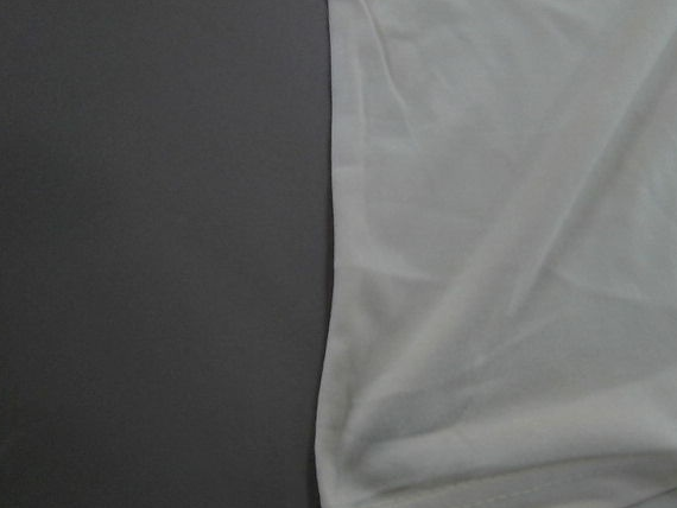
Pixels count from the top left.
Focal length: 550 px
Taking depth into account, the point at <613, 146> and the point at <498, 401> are 93 mm apart.
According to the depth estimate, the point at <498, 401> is 168 mm from the camera.
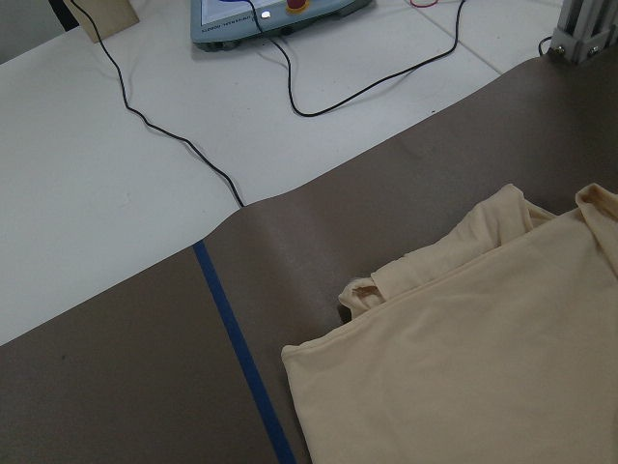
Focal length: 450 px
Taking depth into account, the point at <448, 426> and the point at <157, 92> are 622 mm apart.
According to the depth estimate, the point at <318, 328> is 329 mm from the camera.
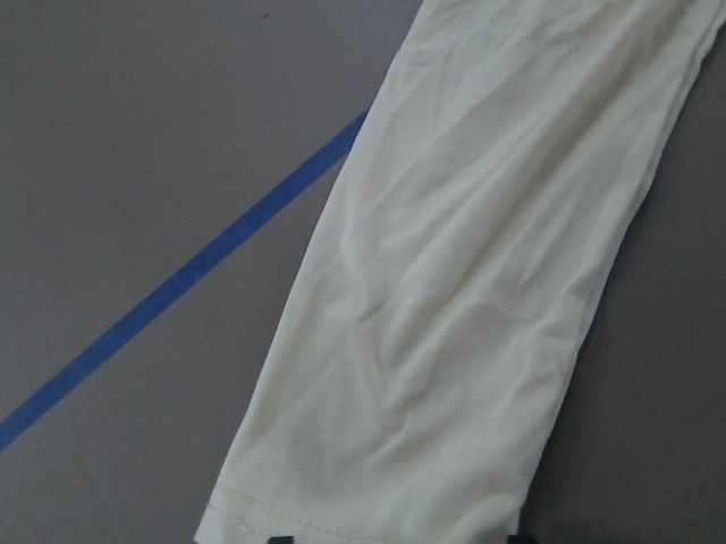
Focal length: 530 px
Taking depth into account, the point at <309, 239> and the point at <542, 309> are 90 mm apart.
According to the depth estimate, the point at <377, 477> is 168 mm from the camera.
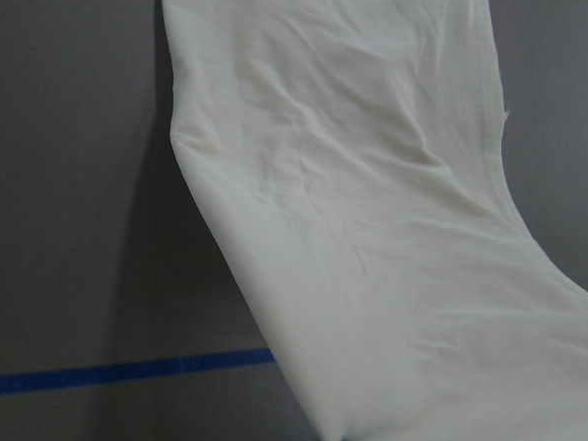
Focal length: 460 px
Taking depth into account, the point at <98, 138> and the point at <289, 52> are 142 mm apart.
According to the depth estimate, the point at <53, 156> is 262 mm from the camera.
